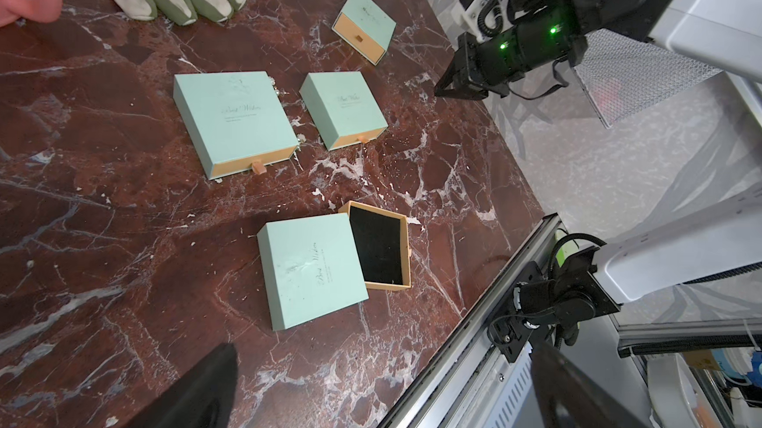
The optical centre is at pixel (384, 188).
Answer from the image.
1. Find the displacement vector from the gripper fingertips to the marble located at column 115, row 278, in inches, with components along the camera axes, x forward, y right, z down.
(5.4, -8.4, 0.6)
